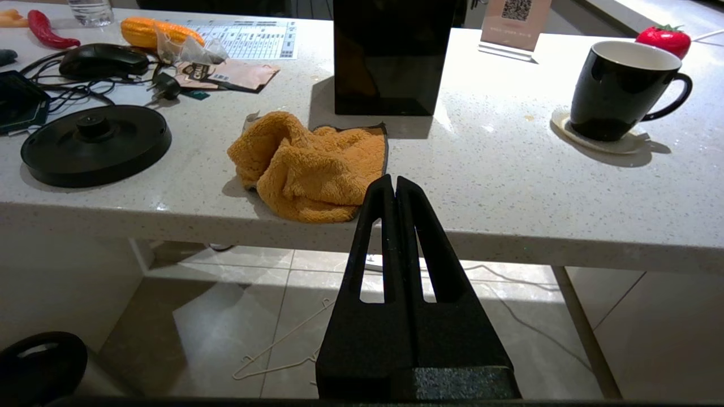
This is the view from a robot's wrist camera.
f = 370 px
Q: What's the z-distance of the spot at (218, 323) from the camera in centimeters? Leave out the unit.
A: 124.5
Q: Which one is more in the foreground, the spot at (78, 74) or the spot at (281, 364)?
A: spot at (78, 74)
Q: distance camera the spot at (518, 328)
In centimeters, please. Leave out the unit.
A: 126.3
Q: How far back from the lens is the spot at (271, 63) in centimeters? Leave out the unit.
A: 64.4
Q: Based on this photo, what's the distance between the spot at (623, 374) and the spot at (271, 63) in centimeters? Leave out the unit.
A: 129.8
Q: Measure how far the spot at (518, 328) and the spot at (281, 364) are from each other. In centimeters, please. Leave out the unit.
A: 80.4
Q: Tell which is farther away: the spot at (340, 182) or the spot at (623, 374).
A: spot at (623, 374)
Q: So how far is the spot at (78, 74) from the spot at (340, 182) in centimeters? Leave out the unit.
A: 51.0
